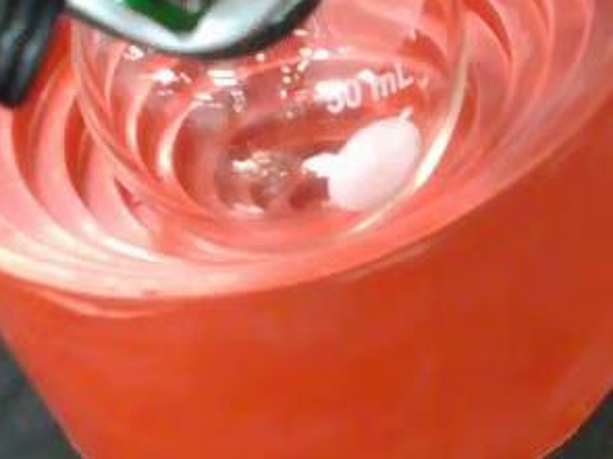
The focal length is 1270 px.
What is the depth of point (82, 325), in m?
0.134
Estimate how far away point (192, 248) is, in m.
0.155
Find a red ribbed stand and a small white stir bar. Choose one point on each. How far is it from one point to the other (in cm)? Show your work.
Red ribbed stand: pixel (348, 362), depth ≈ 13.5 cm
Small white stir bar: pixel (368, 173), depth ≈ 15.0 cm
Offset in the image plane ≈ 2.3 cm
Depth offset = 15.0 - 13.5 = 1.5 cm
Total distance = sqrt(offset in the image plane^2 + depth offset^2) = sqrt(2.3^2 + 1.5^2) = 2.7 cm
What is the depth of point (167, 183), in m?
0.156
